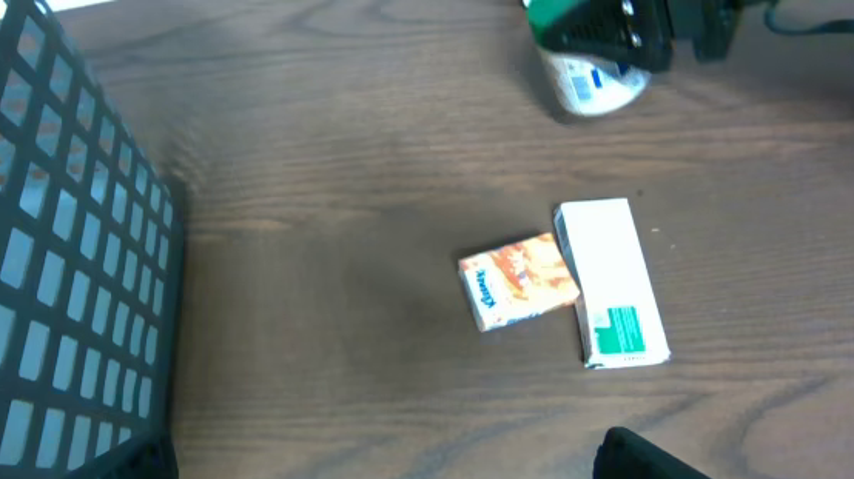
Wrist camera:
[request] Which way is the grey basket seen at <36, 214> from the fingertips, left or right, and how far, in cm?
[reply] 16.7cm to the left
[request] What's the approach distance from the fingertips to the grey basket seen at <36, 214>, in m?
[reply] approximately 0.156m
